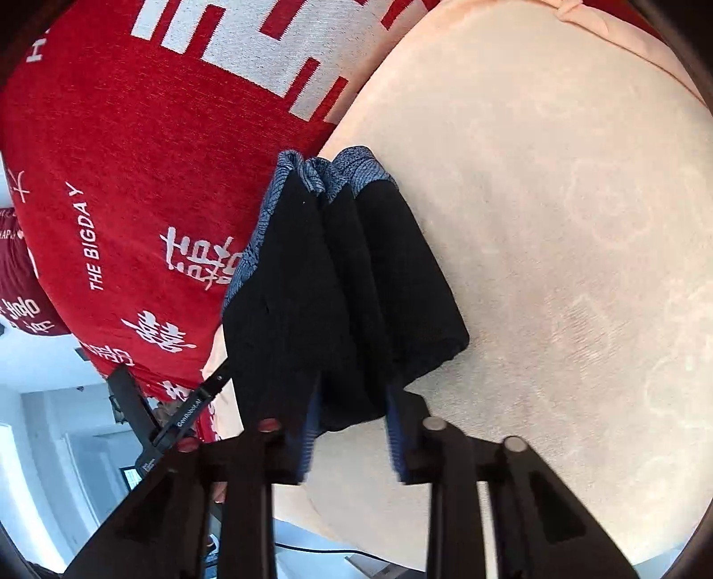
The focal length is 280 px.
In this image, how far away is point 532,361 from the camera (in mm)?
121

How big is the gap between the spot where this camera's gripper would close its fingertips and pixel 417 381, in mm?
71

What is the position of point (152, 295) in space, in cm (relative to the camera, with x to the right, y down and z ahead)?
(-40.0, -0.9, 44.8)

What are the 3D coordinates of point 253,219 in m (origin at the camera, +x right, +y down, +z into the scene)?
(-0.126, -0.106, 0.334)

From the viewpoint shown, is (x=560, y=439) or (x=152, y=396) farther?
(x=152, y=396)

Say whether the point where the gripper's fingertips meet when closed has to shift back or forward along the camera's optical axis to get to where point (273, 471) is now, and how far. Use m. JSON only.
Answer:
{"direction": "back", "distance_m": 0.067}

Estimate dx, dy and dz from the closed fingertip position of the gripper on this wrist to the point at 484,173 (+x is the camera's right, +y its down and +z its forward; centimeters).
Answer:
(8.1, -11.4, 0.9)

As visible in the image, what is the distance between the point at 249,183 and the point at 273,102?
0.344 ft

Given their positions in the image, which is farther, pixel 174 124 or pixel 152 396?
pixel 152 396

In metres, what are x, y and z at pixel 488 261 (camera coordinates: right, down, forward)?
(0.080, -0.023, 0.142)

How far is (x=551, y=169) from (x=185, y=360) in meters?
0.942

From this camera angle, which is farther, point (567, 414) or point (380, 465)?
point (380, 465)

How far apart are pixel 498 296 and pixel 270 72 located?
10.19 inches

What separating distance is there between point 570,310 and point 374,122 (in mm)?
206

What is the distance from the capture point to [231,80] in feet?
0.558

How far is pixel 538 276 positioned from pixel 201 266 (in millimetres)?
444

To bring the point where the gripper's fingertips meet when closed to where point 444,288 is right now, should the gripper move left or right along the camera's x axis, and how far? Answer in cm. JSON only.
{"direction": "right", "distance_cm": 5.0}

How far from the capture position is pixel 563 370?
107 millimetres

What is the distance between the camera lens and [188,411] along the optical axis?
217 millimetres

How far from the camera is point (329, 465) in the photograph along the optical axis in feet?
0.899

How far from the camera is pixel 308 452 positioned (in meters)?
0.073

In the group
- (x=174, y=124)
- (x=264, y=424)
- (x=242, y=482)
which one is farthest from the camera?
(x=174, y=124)

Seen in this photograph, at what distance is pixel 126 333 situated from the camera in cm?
54.4

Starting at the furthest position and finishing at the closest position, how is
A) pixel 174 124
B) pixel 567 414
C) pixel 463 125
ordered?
1. pixel 174 124
2. pixel 463 125
3. pixel 567 414

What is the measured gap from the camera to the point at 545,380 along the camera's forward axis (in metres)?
0.114

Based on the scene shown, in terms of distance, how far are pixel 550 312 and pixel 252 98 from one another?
0.948 ft

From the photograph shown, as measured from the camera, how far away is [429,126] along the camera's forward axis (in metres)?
0.162
